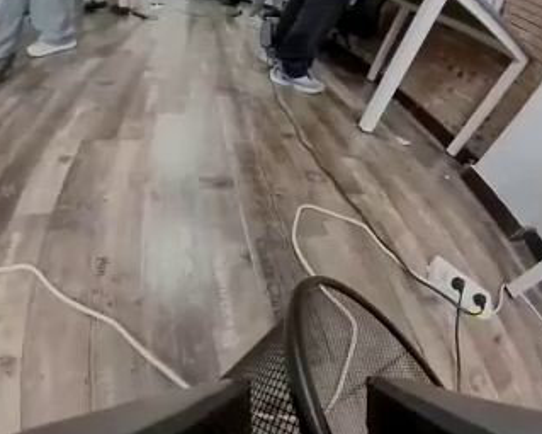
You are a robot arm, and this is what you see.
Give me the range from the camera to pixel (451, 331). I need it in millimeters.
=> 484 millimeters.
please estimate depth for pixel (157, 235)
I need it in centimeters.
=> 49.1 centimeters, roughly.
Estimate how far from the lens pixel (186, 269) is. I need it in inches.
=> Roughly 17.9 inches from the viewpoint.
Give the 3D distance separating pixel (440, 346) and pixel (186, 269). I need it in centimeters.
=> Approximately 56.5 centimeters.
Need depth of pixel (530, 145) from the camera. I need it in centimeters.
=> I'd say 81.3 centimeters.
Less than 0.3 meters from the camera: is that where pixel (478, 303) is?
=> No
